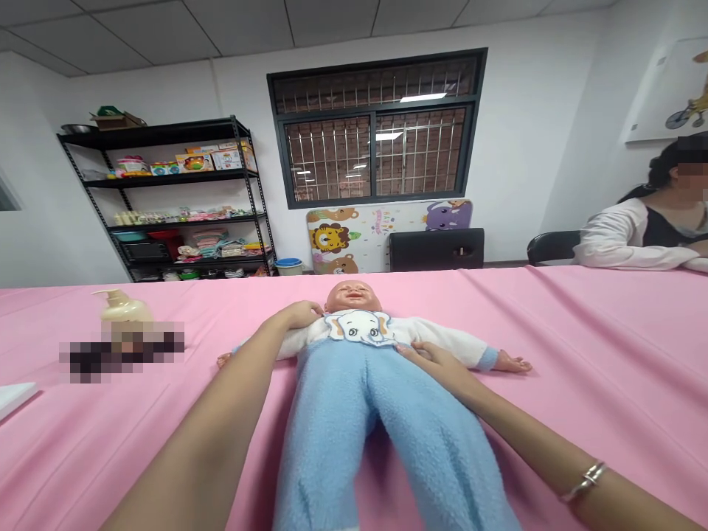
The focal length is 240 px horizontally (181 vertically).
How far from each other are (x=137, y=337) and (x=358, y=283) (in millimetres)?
441

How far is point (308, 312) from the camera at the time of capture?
0.409m

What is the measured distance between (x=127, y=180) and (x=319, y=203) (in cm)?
175.2

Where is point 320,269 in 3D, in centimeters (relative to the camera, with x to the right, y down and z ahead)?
(-34.4, 5.8, 240.0)

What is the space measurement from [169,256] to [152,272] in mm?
634

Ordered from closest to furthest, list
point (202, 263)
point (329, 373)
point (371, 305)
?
point (329, 373) < point (371, 305) < point (202, 263)

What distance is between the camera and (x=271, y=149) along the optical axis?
1994 millimetres

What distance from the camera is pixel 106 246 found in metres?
2.020

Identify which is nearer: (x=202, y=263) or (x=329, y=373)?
(x=329, y=373)

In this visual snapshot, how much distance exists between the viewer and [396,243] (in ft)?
8.216

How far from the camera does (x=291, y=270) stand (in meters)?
2.237

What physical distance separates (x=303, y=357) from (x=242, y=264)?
2112 mm

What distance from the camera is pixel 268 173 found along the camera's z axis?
2017 millimetres

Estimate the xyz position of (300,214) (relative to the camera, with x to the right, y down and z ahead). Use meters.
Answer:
(-0.518, -0.653, 2.203)

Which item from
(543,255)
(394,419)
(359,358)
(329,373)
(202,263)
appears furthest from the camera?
(202,263)

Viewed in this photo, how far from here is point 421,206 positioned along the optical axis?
2440mm

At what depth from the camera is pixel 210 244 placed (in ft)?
7.065

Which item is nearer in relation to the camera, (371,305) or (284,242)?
(371,305)

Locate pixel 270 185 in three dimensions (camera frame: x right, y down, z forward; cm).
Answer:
(-77.7, -99.0, 208.8)

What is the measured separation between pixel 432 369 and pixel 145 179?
272.4 centimetres

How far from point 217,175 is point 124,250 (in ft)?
5.174

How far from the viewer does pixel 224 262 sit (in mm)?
2196
